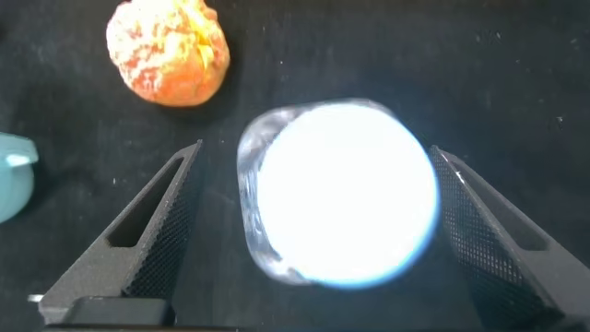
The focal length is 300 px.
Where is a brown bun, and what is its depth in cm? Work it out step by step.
Location: (168, 51)
Opposite edges: (109, 53), (229, 53)
Apparent size = 229 - 109 = 120 px
True size ≈ 7.5 cm
Distance from the camera = focal length · true size / apparent size = 300 · 7.5 / 120 = 18.8 cm
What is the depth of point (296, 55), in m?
0.224
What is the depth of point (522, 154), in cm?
20.8
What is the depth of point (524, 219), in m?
0.084
